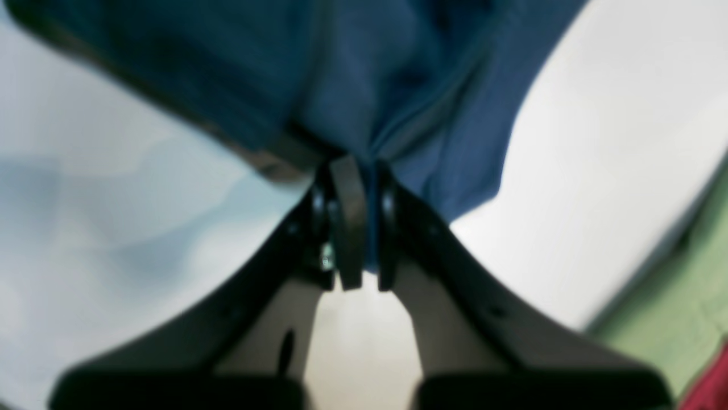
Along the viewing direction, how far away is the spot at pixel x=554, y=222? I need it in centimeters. 15.7 cm
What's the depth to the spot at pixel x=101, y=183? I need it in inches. 3.7 in
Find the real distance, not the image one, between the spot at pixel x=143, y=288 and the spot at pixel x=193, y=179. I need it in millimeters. 46 mm
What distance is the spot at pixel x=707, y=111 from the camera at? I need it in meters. 0.158 m
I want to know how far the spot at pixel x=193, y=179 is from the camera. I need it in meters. 0.101 m
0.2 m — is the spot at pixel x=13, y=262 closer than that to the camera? yep
